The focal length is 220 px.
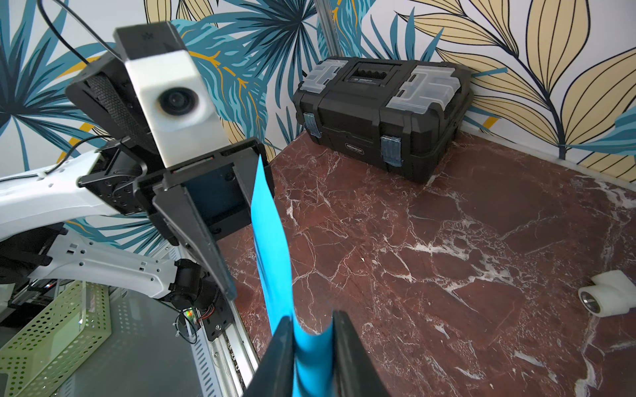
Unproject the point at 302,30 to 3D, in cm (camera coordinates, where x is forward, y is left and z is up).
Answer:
(71.2, 3.4, 49.2)

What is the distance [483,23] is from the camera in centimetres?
43.3

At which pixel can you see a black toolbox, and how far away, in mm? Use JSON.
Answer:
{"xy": [378, 113], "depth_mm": 469}

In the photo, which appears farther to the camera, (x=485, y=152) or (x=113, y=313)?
(x=113, y=313)

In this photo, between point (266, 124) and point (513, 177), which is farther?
point (266, 124)

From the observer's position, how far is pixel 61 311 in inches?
28.84

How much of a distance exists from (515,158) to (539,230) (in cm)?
16.4

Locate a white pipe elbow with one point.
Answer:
(609, 295)

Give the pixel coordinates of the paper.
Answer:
[272,247]

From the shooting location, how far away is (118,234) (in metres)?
0.692

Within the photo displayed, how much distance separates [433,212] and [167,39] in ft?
1.737

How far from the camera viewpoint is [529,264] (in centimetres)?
39.4

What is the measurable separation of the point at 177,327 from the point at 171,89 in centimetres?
64.9

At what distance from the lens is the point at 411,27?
0.546 meters

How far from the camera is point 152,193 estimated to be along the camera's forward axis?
169 mm

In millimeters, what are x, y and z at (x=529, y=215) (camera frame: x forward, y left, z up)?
(432, -420, -36)

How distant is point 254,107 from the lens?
74.2 centimetres

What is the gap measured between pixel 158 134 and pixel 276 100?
68.7cm

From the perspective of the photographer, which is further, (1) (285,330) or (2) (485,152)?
(2) (485,152)

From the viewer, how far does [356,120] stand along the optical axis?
51.7 centimetres
